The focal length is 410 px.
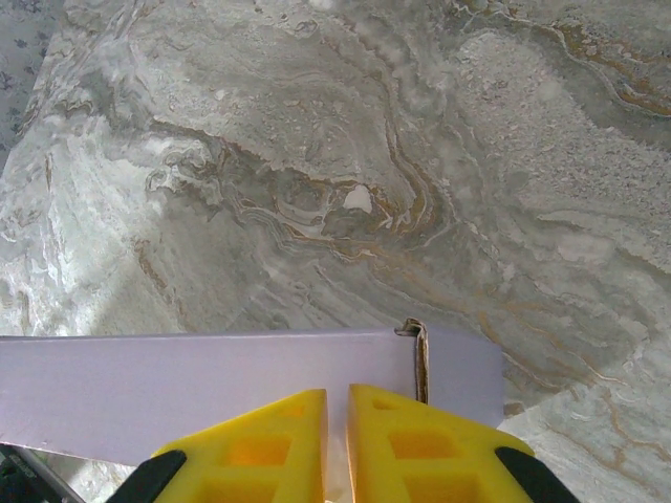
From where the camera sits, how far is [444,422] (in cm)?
7.2

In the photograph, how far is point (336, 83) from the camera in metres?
0.30

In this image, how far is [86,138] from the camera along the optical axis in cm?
45.1

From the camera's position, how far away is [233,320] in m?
0.30

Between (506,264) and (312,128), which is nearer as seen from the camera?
(506,264)

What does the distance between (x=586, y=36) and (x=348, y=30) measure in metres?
0.16

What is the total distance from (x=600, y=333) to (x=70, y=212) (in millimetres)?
485

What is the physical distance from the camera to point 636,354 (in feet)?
0.61

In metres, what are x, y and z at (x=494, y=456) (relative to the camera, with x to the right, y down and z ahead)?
(0.024, 0.031, 0.061)

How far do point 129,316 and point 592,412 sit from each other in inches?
13.59

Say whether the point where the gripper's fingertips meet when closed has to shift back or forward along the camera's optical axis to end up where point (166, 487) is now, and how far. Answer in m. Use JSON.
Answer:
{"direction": "back", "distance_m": 0.038}

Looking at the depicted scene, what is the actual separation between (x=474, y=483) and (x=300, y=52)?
0.33 meters

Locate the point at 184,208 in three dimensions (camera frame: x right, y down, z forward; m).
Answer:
(-0.132, -0.038, 0.352)

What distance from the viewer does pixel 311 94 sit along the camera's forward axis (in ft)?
1.02

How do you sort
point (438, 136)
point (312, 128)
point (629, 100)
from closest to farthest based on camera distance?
point (629, 100), point (438, 136), point (312, 128)

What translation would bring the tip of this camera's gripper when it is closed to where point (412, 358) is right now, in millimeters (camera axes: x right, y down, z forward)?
(16, -11, -1)

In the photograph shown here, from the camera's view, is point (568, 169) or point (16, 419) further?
point (568, 169)

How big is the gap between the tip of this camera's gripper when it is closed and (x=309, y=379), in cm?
1.3

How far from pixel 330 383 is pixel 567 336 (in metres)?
0.15

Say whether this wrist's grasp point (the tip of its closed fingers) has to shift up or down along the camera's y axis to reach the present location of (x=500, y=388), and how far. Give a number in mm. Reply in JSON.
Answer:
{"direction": "down", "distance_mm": 31}

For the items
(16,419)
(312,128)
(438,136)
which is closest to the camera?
(16,419)

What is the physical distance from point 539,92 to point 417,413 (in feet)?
0.73

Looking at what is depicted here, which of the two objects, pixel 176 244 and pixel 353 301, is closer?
pixel 353 301

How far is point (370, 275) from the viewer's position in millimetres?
258

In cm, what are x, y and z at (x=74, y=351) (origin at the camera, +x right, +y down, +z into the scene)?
(-9.6, 3.6, 14.8)

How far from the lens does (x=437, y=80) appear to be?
26.3cm

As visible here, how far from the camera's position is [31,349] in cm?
15.9
